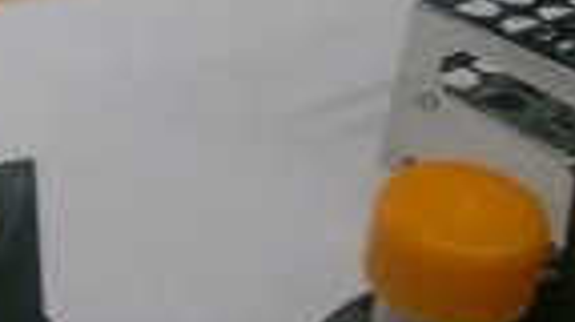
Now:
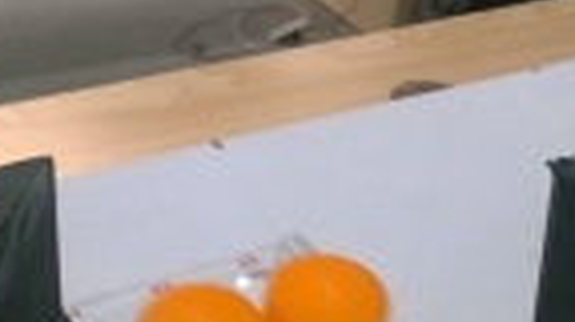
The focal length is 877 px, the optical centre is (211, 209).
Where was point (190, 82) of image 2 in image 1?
out of view
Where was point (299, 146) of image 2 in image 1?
out of view
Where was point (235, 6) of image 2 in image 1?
out of view
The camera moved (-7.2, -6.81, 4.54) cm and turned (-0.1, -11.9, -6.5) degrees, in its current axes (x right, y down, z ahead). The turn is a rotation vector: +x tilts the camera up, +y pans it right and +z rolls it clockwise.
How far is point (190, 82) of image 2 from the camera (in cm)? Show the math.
Same point in image 1: out of view, so can't triangulate
Depth ≈ 48.5 cm
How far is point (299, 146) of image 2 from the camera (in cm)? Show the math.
Same point in image 1: out of view, so can't triangulate
Depth ≈ 40.4 cm
